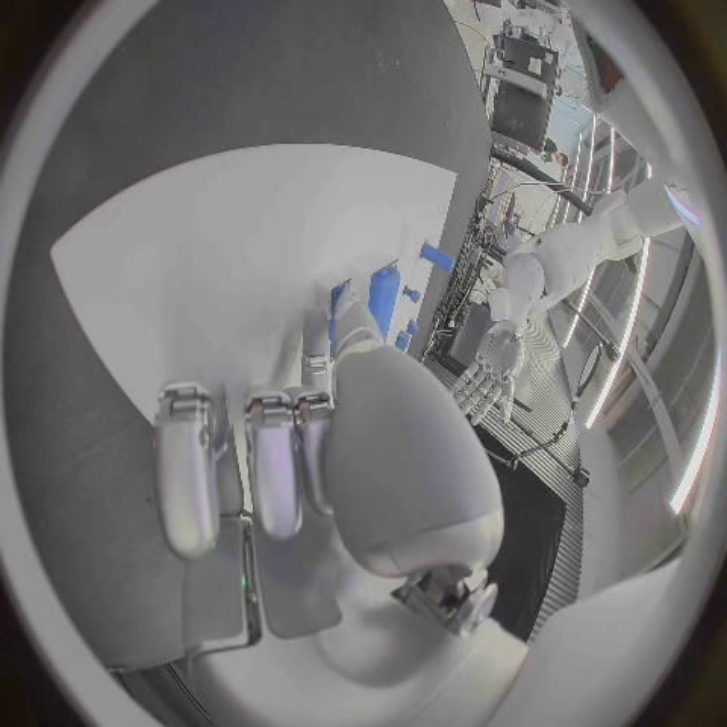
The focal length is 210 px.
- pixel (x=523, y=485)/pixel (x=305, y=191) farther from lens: Pixel (x=523, y=485).
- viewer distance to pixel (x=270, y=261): 9.3 cm.
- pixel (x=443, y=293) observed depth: 60.9 cm.
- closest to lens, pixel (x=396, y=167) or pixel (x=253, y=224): Pixel (x=253, y=224).
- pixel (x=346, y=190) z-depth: 10.9 cm.
